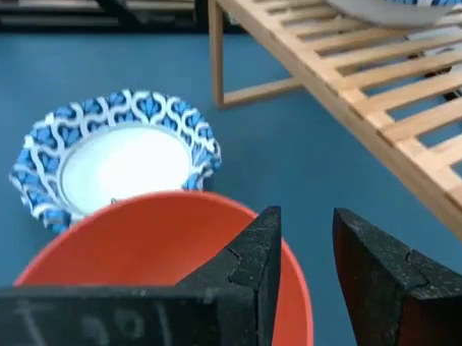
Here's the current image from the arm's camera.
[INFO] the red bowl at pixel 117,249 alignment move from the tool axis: Left: 12 cm, then down: 7 cm.
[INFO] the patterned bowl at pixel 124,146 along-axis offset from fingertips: 25 cm.
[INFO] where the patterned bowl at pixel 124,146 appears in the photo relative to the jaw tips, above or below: Above.
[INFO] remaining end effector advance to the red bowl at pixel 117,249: 9 cm.
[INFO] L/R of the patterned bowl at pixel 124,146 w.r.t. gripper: Left.
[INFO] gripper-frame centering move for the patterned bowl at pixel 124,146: Left: 17 cm, then down: 5 cm.
